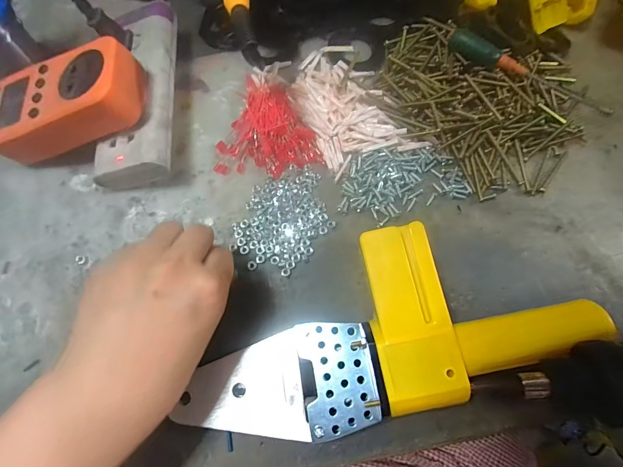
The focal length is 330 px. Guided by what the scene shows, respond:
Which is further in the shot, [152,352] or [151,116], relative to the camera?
[151,116]

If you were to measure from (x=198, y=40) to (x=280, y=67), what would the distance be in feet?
0.29

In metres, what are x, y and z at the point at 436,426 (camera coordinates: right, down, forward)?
(0.085, 0.131, 0.224)

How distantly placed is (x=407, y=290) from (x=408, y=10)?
0.991 ft

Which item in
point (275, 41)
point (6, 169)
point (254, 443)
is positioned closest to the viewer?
point (254, 443)

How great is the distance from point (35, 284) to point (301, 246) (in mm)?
203

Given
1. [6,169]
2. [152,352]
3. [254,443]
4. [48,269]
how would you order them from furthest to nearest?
[6,169] → [48,269] → [254,443] → [152,352]

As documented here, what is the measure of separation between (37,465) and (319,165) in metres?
0.25

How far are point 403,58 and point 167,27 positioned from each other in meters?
0.22

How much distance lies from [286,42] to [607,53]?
34.8 centimetres

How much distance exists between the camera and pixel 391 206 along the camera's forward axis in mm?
280

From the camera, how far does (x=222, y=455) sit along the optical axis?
0.22 metres

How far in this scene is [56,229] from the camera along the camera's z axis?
0.871 feet

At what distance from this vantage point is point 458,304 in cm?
25.7

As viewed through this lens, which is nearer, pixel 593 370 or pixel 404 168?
pixel 593 370

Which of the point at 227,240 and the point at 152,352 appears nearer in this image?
the point at 152,352

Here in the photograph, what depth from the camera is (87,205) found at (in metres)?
0.27

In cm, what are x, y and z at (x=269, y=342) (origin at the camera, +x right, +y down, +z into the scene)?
(-2.9, 7.5, 22.5)

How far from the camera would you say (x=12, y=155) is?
0.26m

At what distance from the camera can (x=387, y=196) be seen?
282 mm

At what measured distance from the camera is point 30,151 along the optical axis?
26.0 cm

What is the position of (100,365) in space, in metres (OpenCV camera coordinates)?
(-0.099, 0.062, 0.154)

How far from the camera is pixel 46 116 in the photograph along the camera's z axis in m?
0.24
